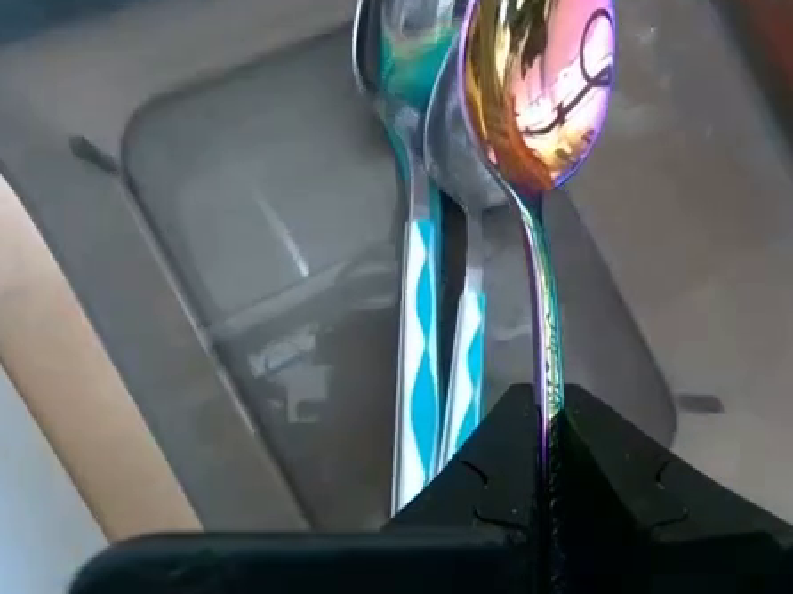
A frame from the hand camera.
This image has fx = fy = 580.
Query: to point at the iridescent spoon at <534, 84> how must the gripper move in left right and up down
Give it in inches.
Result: left by 0 / up by 2
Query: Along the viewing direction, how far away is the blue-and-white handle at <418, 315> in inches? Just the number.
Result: 6
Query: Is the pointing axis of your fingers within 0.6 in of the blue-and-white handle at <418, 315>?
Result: nope
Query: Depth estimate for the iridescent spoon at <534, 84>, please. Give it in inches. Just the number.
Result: 4
